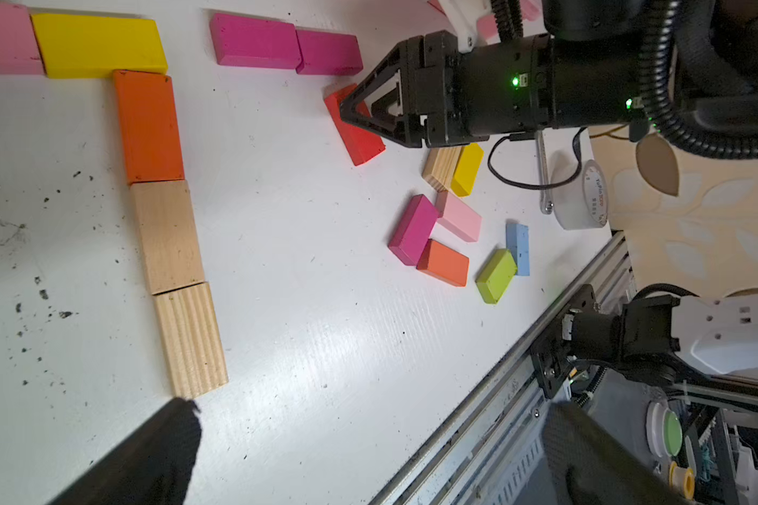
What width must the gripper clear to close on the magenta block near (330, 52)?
32 millimetres
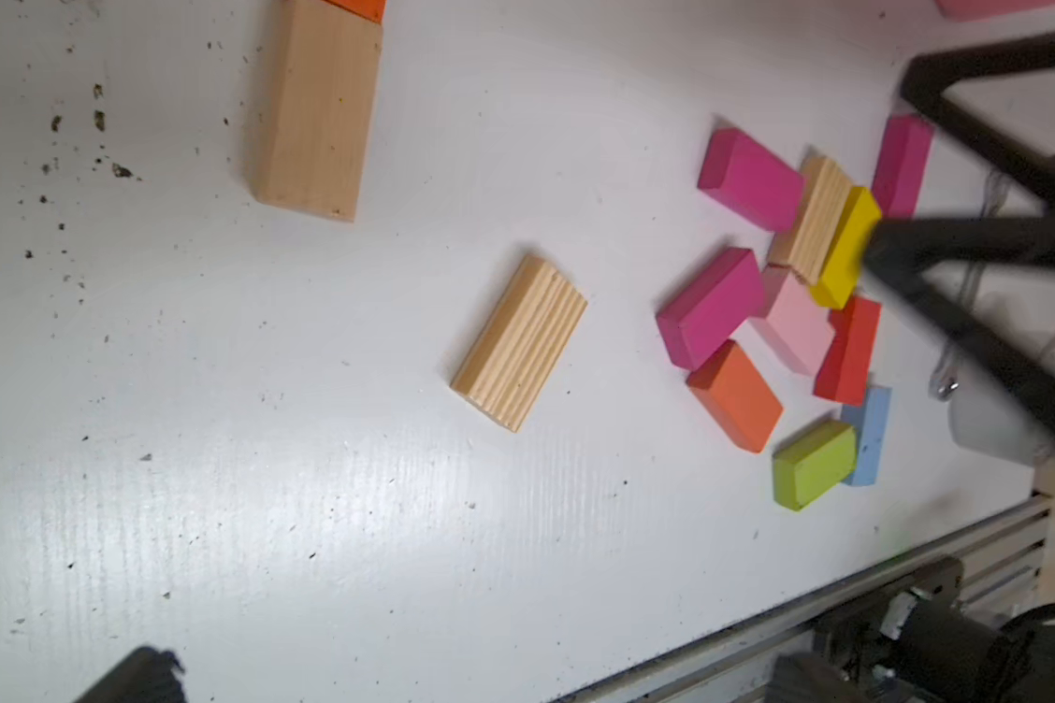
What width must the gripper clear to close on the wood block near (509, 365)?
32 millimetres
